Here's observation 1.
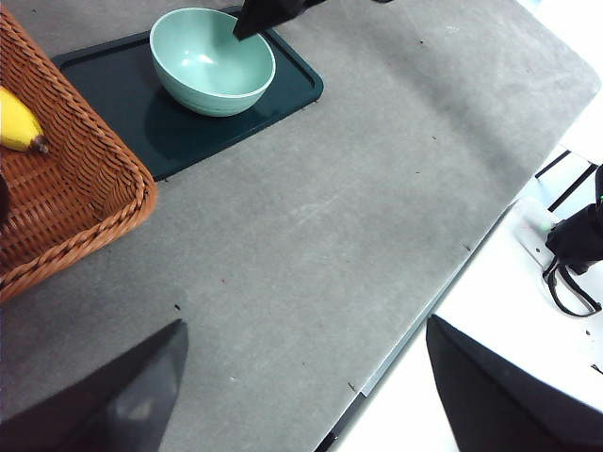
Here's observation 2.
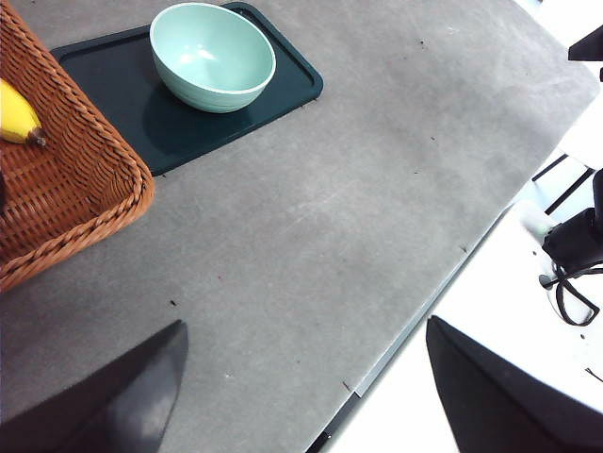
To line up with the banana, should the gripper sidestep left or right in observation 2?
left
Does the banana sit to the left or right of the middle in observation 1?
left
